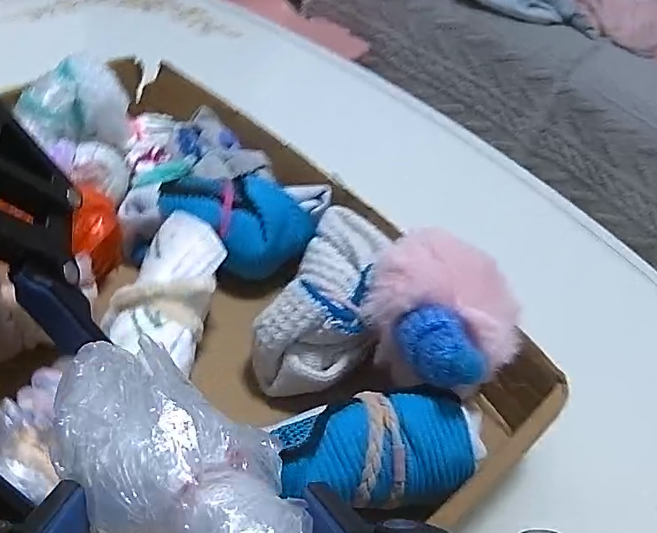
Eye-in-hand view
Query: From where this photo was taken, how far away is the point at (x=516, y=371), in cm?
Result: 27.1cm.
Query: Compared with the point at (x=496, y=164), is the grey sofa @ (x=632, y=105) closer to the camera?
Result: No.
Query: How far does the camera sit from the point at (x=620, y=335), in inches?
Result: 14.5in.
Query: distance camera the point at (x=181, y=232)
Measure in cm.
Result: 26.8cm.
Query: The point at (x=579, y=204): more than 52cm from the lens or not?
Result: Yes.
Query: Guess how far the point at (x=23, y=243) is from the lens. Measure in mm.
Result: 182mm.
